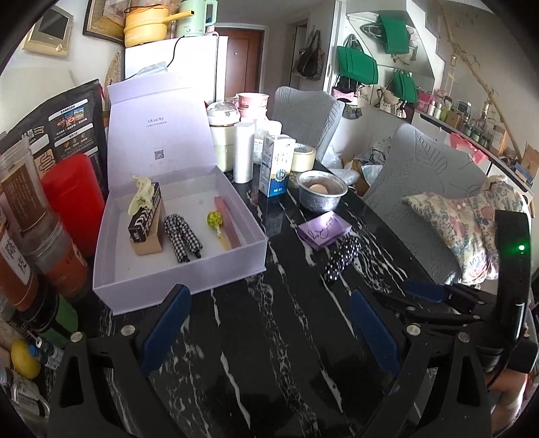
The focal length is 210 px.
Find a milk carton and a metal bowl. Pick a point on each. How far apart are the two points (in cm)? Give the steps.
Milk carton: at (278, 152), depth ≈ 35.9 cm
Metal bowl: at (319, 202), depth ≈ 36.1 cm
Difference across the image ≈ 11.7 cm
Depth difference = 36.1 - 35.9 = 0.2 cm
Total distance = √(difference across the image² + depth difference²) = √(11.7² + 0.2²) = 11.7 cm
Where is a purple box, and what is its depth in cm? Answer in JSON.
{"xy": [320, 231], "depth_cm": 33.0}
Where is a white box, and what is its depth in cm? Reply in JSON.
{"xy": [160, 135], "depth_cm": 34.4}
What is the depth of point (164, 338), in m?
0.07
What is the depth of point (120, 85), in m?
0.28
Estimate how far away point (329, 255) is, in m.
0.32
